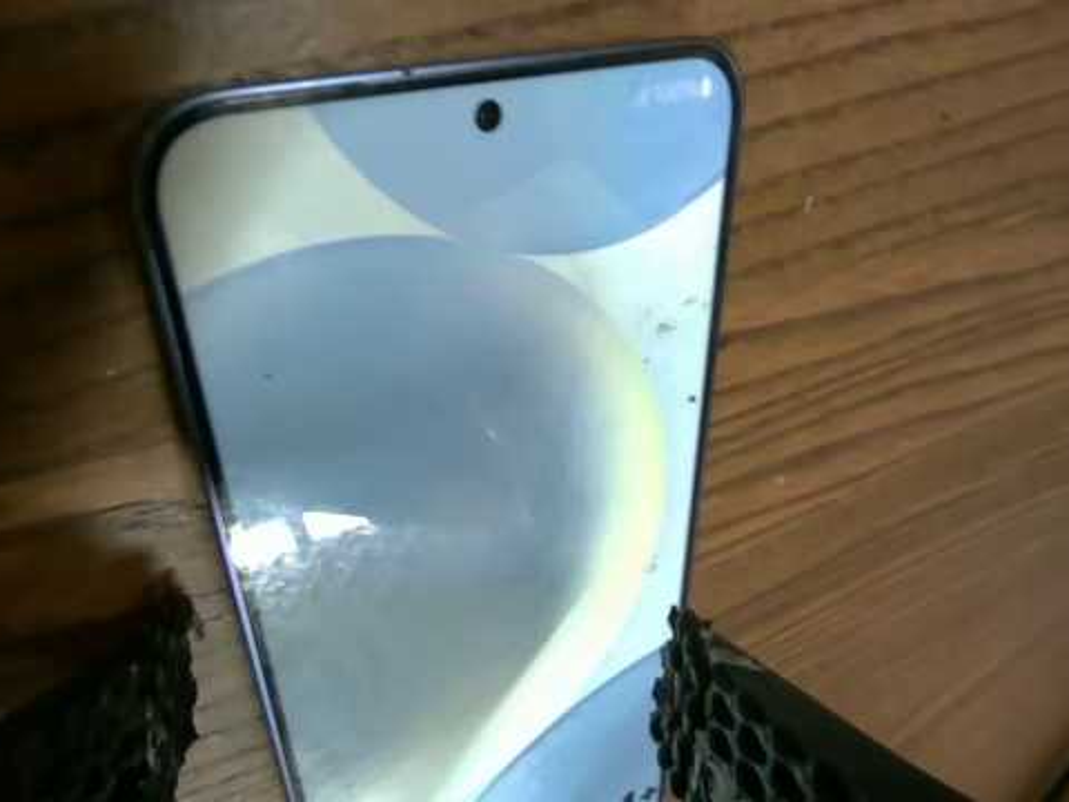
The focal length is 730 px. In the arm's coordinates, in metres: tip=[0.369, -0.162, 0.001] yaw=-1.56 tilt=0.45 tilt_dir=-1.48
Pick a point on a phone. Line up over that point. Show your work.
Phone: pixel (435, 232)
Where the gripper would land: (389, 608)
Offset right in the picture: about 0.006 m
Offset up in the picture: about 0.053 m
Picture right, in the arm's axes = (cos(yaw), sin(yaw)) = (cos(-1.56), sin(-1.56)) = (0.011, -1.000)
Picture up, in the arm's axes = (-sin(yaw), cos(yaw)) = (1.000, 0.011)
Move = offset right * picture right + offset up * picture up = 0.006 * (0.011, -1.000) + 0.053 * (1.000, 0.011) = (0.053, -0.005) m
New position = tip + move = (0.369, -0.162) + (0.053, -0.005) = (0.422, -0.167) m
Length of the move = sqrt(0.053^2 + (-0.005)^2) = 0.053 m
Already lined up (within 0.02 m)? 0.053 >= 0.02, so no
